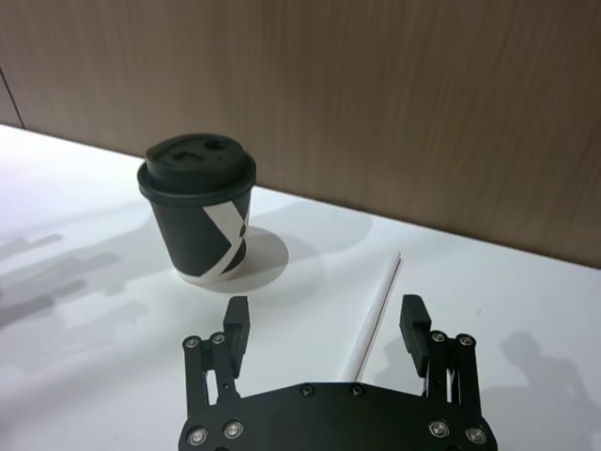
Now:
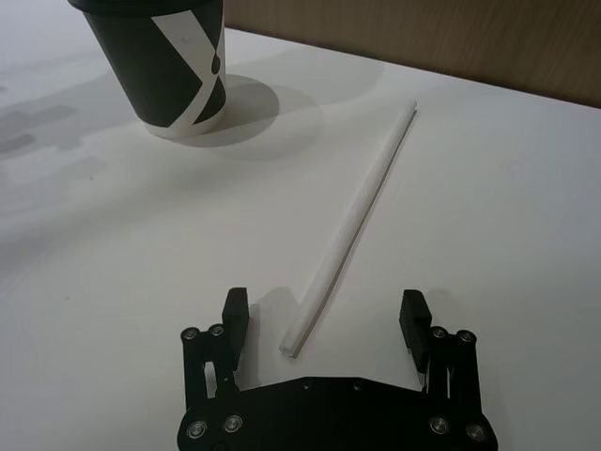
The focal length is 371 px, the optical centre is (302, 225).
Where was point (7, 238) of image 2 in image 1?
[62, 377]
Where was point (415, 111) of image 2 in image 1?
[400, 259]
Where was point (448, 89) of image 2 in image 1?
[425, 239]
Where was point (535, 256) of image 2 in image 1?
[507, 392]
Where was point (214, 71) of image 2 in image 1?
[241, 235]
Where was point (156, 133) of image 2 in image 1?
[188, 280]
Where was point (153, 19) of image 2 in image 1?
[204, 208]
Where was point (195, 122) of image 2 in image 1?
[222, 272]
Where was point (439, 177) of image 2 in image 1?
hidden
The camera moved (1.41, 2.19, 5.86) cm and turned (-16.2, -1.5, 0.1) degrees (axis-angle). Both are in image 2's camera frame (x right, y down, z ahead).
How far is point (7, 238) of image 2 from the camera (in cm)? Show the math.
Same point in image 1: (62, 377)
Lens distortion: small
Corrected for the turn = (62, 377) rotated by (16.2, 1.5, -0.1) degrees = (92, 263)
Parallax in x = 92 - 7 = 85 px
Pixels from centre = 92 - 302 = -210 px
Depth = (focal length × move right - pixels from centre × move ahead) / parallax = (371 × 1.41 - (-210) × 5.86) / 85 = (523.11 - (-1230.6)) / 85 = 1753.71 / 85 = 20.6 cm
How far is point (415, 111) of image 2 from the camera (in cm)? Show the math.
Same point in image 1: (400, 259)
Lens distortion: small
Corrected for the turn = (400, 259) rotated by (16.2, 1.5, -0.1) degrees = (412, 153)
Parallax in y = 153 - 111 = 42 px
Pixels from centre = 153 - 225 = -72 px
Depth = (focal length × move down - pixels from centre × move ahead) / parallax = (371 × 2.19 - (-72) × 5.86) / 42 = (812.49 - (-421.92)) / 42 = 1234.41 / 42 = 29.4 cm
